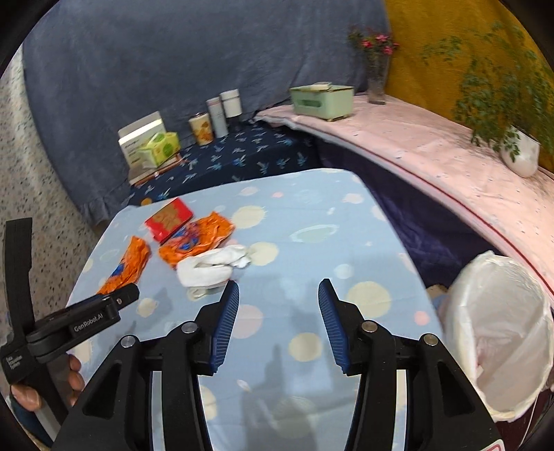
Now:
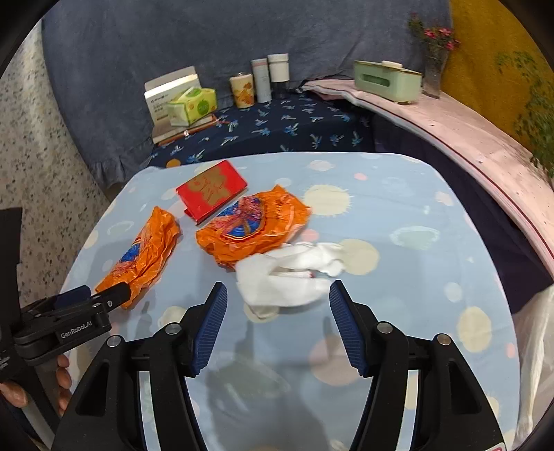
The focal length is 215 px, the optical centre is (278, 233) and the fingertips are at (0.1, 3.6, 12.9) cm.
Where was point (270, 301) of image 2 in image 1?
[195, 283]
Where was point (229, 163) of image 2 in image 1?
[180, 199]
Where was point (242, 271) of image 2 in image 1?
[179, 268]
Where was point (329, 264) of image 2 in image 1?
[238, 259]
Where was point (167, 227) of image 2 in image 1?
[141, 248]
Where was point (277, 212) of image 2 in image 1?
[206, 230]
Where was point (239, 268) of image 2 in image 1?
[178, 266]
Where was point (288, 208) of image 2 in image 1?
[214, 226]
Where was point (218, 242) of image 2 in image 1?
[172, 254]
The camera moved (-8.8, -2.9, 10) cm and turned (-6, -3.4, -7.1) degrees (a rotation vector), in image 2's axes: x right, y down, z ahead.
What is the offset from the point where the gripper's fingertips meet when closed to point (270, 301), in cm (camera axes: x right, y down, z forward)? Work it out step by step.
Match in image 1: (195, 283)
Lens distortion: too large to triangulate
Depth ~ 16.3 cm
Right of the camera = (x - centre x) * depth / focal length = (270 - 278) * 16.3 / 215 = -0.6 cm
Down from the camera = (y - centre y) * depth / focal length = (301 - 233) * 16.3 / 215 = 5.2 cm
Offset = (right, down, depth) - fingertips = (-0.6, 5.2, 16.3) - (0.1, 3.6, 12.9) = (-0.7, 1.6, 3.4) cm
Would closing now pinch that exact spot? no
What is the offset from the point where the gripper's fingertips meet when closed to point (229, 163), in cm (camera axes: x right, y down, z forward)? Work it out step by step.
Match in image 1: (180, 199)
Lens distortion: too large to triangulate
Depth ~ 28.9 cm
Right of the camera ~ -6.9 cm
Down from the camera ~ -9.9 cm
Offset = (right, down, depth) - fingertips = (-6.9, -9.9, 28.9) - (0.1, 3.6, 12.9) = (-7.0, -13.5, 16.0) cm
Would closing now pinch that exact spot? no
